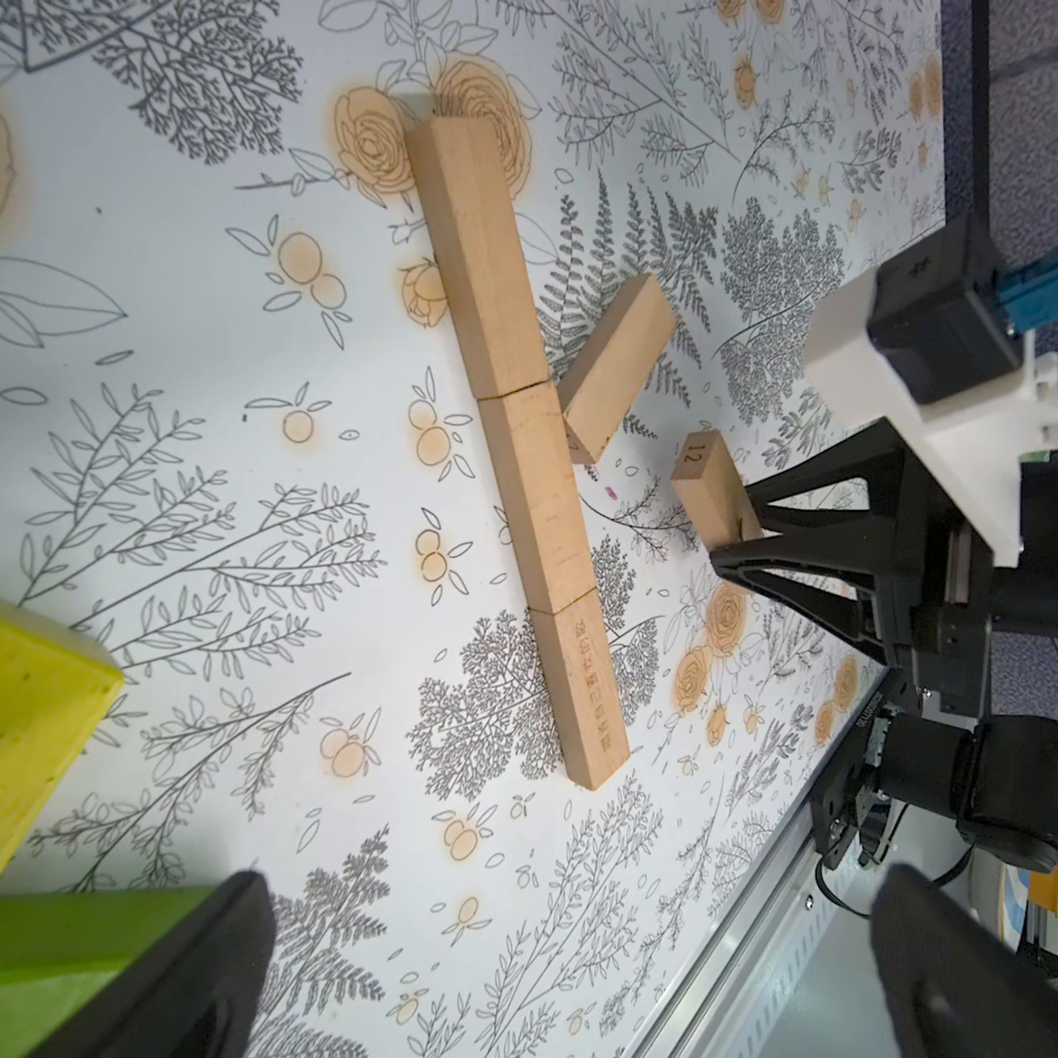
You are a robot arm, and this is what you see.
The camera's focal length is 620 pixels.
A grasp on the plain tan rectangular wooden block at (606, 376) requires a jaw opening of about 29 mm.
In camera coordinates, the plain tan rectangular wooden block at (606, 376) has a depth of 234 mm.
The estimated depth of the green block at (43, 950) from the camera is 123 mm.
